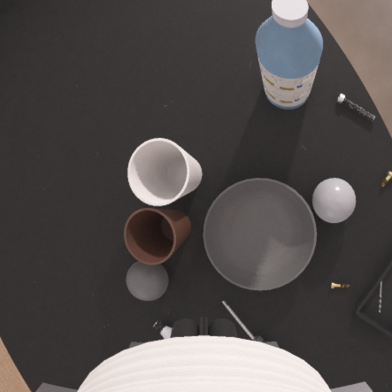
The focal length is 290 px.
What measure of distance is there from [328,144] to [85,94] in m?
0.431

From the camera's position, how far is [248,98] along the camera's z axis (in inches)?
16.24

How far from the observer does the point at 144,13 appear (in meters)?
0.456

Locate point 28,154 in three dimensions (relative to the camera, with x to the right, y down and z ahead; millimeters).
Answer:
(-358, -88, 544)

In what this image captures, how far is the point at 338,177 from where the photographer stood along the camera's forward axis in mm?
380

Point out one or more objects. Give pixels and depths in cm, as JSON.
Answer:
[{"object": "bowl", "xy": [259, 233], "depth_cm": 41.2}, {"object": "cup", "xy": [156, 233], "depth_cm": 43.7}, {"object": "ball", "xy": [334, 200], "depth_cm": 32.9}, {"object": "bottle", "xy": [288, 51], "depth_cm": 23.1}, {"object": "bolt", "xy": [338, 285], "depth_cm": 37.8}]

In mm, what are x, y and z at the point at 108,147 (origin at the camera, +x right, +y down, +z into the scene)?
(-153, -85, 483)

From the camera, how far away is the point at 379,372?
36.1 centimetres

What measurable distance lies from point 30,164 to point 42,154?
1.60 inches

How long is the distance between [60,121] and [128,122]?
0.527 feet

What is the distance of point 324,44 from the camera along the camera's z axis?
1.226ft

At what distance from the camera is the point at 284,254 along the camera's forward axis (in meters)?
0.398

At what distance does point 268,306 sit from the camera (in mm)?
416

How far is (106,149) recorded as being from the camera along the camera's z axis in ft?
1.589

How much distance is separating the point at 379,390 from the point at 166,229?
0.485m
